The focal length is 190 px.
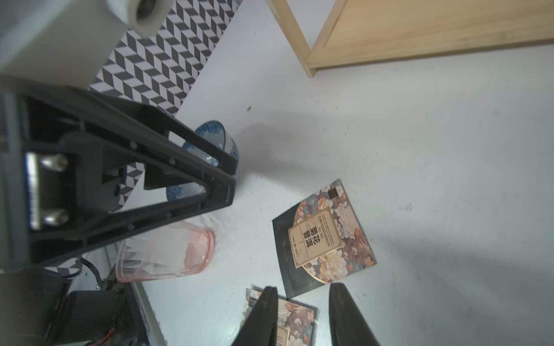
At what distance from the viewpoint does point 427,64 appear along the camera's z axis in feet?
0.606

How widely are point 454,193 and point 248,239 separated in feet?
0.635

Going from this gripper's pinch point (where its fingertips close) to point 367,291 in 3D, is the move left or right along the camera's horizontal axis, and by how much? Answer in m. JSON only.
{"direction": "right", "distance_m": 0.058}

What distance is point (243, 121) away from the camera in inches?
12.26

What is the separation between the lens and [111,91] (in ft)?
1.461

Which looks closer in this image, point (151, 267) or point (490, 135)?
point (490, 135)

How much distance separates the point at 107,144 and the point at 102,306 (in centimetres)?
32.3

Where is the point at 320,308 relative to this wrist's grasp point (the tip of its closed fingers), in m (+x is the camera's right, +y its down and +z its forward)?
(0.025, 0.047, 0.063)

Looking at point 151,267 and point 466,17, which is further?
point 151,267

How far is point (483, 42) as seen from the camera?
0.144m

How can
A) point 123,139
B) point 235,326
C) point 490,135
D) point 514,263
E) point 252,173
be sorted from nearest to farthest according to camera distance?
point 123,139, point 514,263, point 490,135, point 235,326, point 252,173

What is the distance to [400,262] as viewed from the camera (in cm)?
14.1

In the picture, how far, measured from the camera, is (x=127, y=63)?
1.491ft

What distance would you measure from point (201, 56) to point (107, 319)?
1.938 feet

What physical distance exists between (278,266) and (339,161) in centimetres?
11.6

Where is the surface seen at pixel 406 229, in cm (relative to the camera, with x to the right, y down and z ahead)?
(8.9, 3.5, 14.7)

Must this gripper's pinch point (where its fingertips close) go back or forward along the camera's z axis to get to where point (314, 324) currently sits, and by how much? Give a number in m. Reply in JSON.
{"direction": "forward", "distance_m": 0.061}

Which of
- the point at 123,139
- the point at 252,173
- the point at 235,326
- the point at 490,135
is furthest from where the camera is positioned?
the point at 252,173

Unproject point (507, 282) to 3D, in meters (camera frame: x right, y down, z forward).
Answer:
(0.127, 0.056, 0.112)

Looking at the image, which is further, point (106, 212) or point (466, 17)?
point (466, 17)

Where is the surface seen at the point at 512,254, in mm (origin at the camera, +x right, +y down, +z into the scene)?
(133, 41, 115)

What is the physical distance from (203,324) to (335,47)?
331mm

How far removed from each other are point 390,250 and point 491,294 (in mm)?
55

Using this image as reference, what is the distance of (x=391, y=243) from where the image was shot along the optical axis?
0.149 metres

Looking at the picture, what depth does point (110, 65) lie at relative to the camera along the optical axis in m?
0.436

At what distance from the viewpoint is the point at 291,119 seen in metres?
0.255

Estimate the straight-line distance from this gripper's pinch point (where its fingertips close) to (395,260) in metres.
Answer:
0.092
